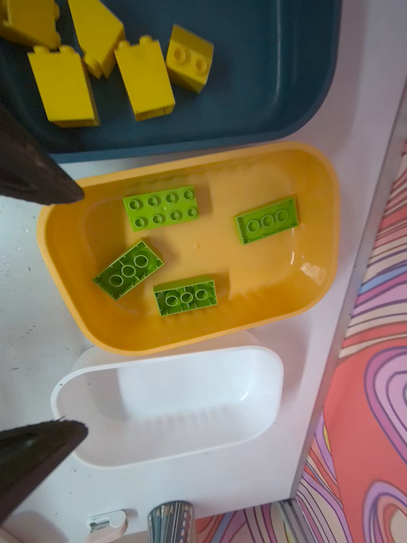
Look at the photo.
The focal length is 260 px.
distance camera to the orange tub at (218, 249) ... 30.5 centimeters
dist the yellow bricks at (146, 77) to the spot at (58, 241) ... 14.3 centimeters
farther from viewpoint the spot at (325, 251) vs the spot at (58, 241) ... the spot at (325, 251)
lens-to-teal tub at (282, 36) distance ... 25.3 centimeters
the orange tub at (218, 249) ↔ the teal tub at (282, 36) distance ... 18.9 centimeters
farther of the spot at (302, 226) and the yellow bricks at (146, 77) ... the spot at (302, 226)
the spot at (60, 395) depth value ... 26.3 centimeters
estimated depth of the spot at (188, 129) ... 26.4 centimeters
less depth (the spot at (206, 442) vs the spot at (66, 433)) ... the spot at (66, 433)
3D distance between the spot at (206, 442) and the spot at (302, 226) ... 30.2 centimeters
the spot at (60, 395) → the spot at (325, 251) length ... 30.1 centimeters
